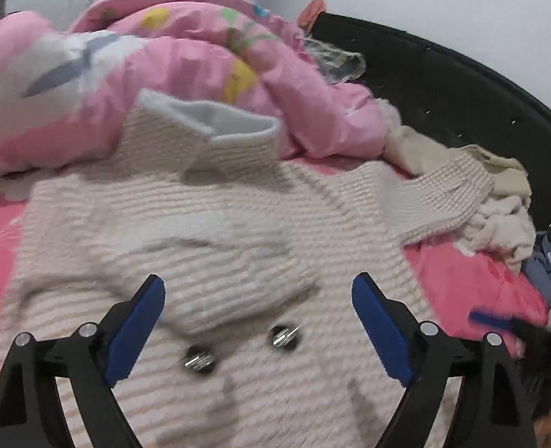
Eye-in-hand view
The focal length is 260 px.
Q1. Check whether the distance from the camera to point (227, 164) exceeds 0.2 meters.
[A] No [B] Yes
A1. [B]

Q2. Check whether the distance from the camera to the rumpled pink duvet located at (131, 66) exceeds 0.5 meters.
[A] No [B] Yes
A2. [A]

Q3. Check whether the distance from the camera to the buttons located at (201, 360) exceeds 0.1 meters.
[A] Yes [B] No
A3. [A]

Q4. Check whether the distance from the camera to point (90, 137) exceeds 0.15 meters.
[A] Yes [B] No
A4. [A]

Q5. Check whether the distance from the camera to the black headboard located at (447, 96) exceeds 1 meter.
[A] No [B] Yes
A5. [A]

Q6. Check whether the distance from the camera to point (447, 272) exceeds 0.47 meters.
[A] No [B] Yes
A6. [A]

